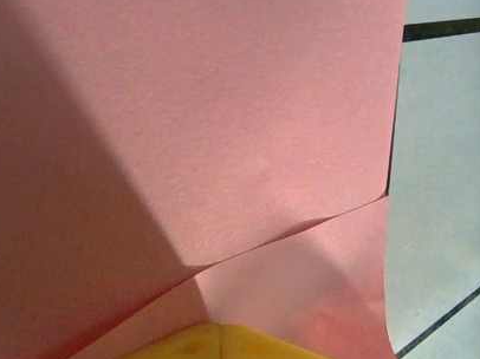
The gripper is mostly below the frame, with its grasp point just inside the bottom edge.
To grab the pink paper at pixel (118, 89), do I steer left or right?

Left

